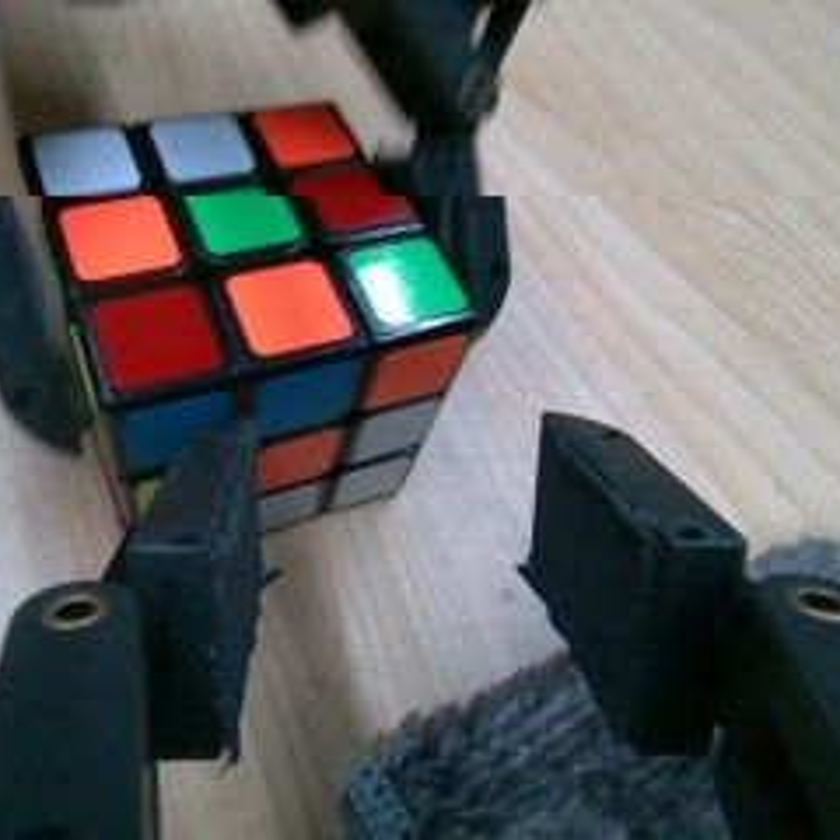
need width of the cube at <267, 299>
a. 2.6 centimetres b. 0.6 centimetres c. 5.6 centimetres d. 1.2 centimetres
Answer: c
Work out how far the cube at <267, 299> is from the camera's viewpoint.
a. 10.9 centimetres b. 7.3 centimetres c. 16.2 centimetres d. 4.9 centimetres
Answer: a
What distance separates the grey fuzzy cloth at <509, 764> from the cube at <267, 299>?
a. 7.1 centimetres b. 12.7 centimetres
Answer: a
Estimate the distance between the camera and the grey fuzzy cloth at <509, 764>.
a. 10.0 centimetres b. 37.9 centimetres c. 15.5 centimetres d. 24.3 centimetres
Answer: a
